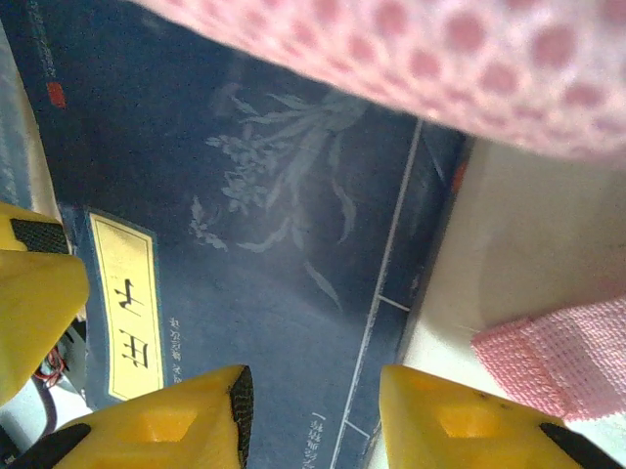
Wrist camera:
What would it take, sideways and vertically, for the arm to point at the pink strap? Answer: 56 millimetres to the right and 8 millimetres up, then it's aligned.
